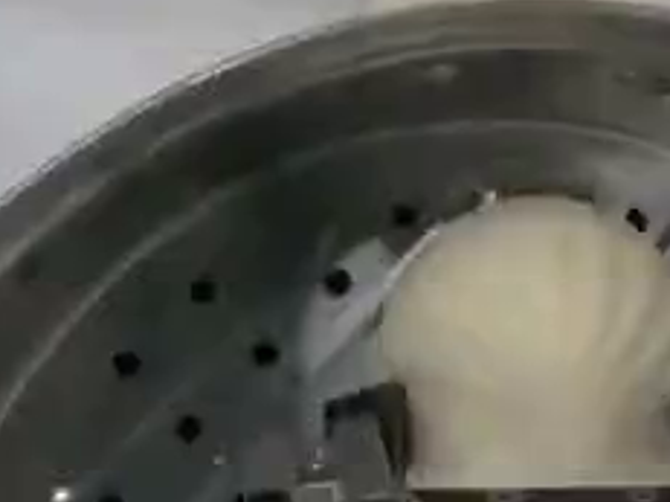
[INFO] viewer distance to the point at <503, 155>: 25 cm
[INFO] perforated tray pixel: <155, 413>
[INFO] the steamed baozi located at <532, 326> depth from viewpoint: 20 cm
